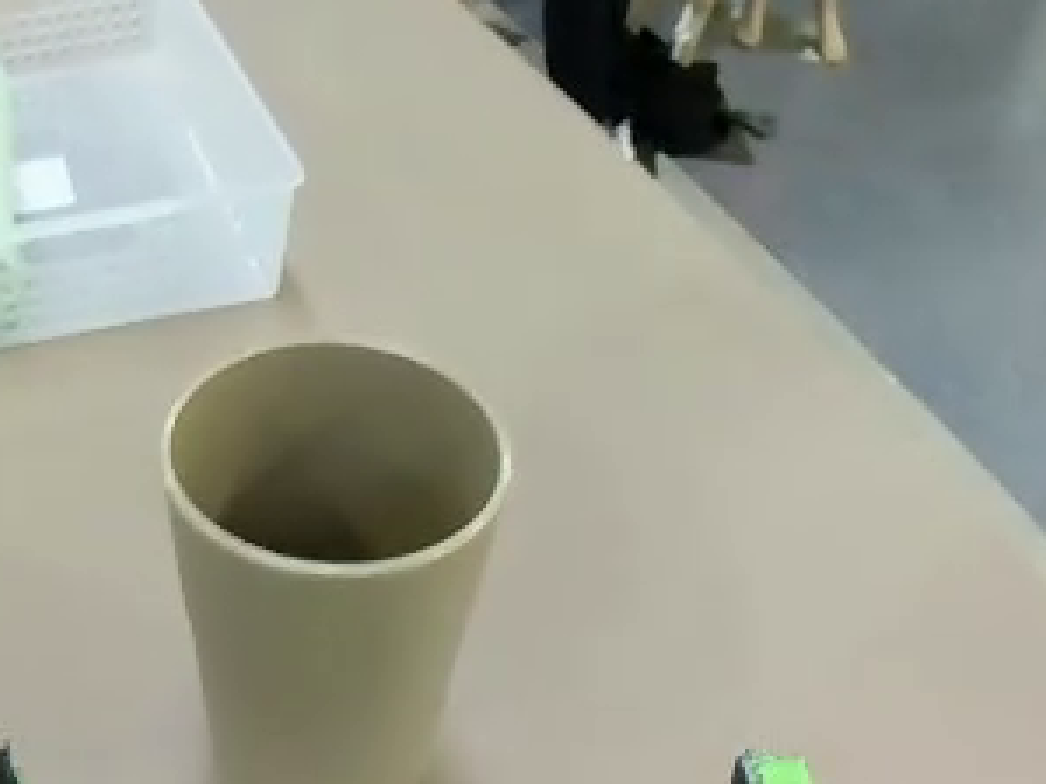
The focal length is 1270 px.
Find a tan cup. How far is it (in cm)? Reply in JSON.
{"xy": [334, 470], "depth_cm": 36.6}
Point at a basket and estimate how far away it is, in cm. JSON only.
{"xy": [145, 148], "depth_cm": 73.7}
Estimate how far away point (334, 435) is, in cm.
35.8
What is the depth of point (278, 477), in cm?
36.3
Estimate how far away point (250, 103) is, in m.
0.623
